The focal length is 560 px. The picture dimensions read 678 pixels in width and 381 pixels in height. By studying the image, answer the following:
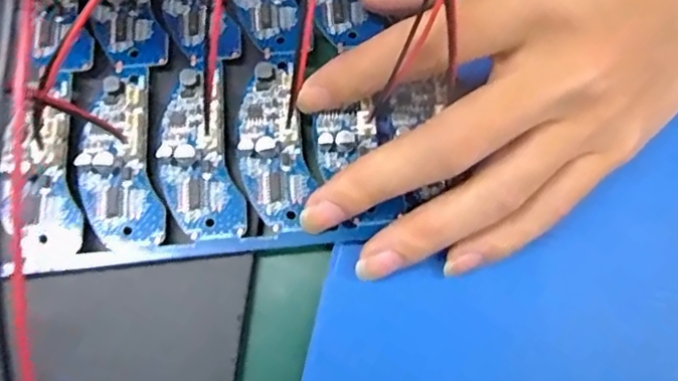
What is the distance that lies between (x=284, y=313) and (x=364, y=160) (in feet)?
0.191

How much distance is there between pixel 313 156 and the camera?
192 mm

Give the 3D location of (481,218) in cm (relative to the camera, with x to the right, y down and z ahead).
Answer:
(4.3, 0.8, 16.8)

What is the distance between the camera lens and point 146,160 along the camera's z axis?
0.194 meters

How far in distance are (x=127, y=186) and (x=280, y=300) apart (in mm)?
63

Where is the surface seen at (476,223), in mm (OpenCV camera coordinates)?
(42, 10, 169)

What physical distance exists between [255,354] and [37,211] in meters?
0.084

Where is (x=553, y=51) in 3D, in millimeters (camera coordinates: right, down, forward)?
(60, -39, 151)

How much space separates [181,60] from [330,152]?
68 millimetres

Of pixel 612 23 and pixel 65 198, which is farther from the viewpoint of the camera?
pixel 65 198

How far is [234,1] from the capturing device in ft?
0.683

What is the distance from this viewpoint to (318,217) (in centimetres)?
17.8

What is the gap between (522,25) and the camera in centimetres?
15.1

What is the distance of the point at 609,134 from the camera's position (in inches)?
6.57

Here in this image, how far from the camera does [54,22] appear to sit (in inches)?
8.20

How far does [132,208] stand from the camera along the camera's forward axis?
0.190 meters

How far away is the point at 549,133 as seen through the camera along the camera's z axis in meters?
0.162

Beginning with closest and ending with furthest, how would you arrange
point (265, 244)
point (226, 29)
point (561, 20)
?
point (561, 20), point (265, 244), point (226, 29)

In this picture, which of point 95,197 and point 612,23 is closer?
point 612,23

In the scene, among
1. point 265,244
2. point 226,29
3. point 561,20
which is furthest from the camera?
point 226,29

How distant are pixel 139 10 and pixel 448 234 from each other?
13.9 centimetres

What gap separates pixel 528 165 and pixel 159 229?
11.8 cm

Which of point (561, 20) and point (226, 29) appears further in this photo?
point (226, 29)
